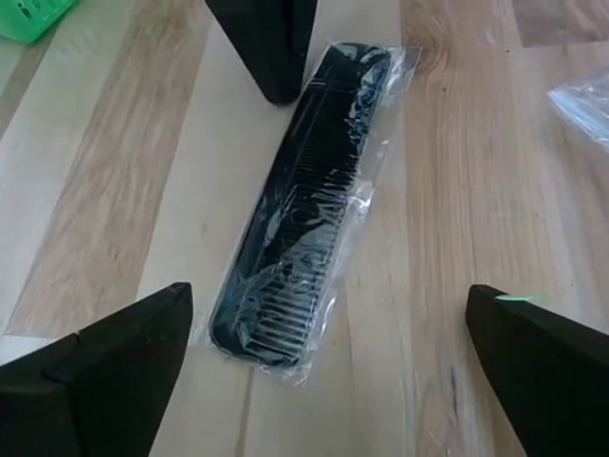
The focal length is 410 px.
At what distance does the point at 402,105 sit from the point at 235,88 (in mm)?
69

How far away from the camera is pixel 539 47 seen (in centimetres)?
15.3

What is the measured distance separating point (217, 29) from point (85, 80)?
0.222 feet

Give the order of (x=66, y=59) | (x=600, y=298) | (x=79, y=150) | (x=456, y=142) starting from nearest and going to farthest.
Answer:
(x=600, y=298) < (x=456, y=142) < (x=79, y=150) < (x=66, y=59)

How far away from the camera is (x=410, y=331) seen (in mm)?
114

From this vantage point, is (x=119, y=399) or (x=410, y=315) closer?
(x=119, y=399)

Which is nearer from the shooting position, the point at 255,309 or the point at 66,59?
the point at 255,309

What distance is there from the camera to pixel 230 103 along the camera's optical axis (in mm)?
168

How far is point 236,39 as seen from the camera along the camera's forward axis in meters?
0.157

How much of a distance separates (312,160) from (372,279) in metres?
0.049

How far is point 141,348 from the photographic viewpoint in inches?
3.06

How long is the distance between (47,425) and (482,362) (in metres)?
0.090

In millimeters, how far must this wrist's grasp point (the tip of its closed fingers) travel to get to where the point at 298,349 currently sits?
19

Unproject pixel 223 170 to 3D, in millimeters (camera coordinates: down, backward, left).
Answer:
(-21, -152, 30)

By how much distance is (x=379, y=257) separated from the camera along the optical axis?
126 mm

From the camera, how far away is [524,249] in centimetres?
12.0

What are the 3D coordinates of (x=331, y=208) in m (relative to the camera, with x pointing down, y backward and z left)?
(-0.006, -0.137, -0.009)

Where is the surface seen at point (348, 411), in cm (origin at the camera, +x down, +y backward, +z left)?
(4.8, -10.8, -1.1)

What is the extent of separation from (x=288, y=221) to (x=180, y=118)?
0.071 meters

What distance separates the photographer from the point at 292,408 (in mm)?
110

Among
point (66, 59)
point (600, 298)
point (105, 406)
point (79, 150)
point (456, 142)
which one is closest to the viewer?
point (105, 406)

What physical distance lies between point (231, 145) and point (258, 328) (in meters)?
0.072

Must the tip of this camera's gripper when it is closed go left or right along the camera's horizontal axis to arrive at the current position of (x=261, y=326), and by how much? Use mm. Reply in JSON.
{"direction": "left", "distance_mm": 20}

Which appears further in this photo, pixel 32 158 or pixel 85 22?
pixel 85 22

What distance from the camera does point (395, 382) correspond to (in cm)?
10.9

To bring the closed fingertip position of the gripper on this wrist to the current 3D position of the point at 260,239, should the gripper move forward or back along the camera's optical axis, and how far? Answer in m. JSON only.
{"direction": "forward", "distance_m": 0.027}

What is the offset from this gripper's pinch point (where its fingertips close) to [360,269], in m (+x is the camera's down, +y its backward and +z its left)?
(-0.007, -0.016, -0.010)
